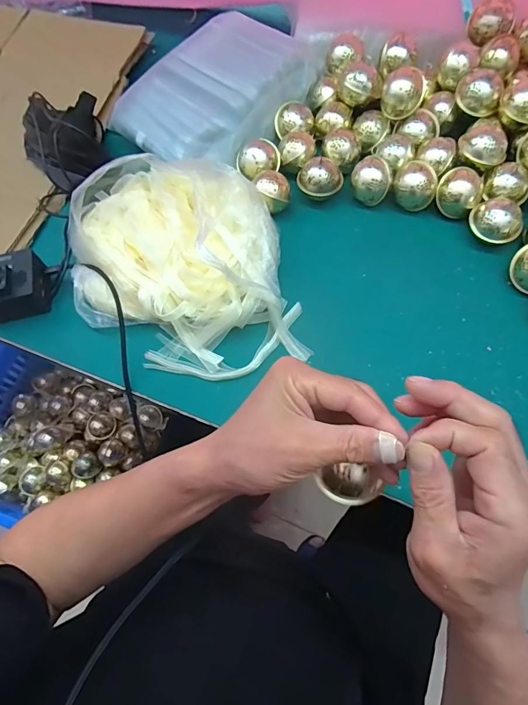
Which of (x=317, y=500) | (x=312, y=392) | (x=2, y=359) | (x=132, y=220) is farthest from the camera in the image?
(x=317, y=500)

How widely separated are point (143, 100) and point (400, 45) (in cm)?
41.0

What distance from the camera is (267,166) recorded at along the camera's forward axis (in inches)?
23.06

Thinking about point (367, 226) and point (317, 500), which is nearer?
point (367, 226)

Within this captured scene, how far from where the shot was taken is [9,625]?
275 millimetres

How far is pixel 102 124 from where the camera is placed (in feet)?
2.20

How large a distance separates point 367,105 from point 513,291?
0.35 meters

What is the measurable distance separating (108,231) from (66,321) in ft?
0.46

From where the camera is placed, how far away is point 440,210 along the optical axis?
1.836 ft

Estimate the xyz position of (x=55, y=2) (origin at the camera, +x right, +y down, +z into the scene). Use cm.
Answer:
(-46.6, -78.0, 89.9)

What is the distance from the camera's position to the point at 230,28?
0.71 meters

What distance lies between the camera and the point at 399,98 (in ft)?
1.90

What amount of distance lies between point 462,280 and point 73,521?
0.52 metres

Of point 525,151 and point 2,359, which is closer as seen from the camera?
point 525,151

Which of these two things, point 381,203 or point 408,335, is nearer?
point 408,335

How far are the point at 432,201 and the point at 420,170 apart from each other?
0.04 m

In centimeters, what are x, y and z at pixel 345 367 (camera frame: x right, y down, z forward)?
(9.8, 1.9, 48.3)

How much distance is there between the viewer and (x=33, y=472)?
940 millimetres

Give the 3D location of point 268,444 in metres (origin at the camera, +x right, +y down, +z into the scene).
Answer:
(0.003, 0.058, 0.255)

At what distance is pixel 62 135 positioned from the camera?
598mm

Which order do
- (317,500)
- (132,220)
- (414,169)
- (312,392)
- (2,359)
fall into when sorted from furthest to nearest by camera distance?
1. (317,500)
2. (2,359)
3. (414,169)
4. (132,220)
5. (312,392)

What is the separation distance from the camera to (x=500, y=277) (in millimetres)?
518

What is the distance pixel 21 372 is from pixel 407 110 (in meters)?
1.04
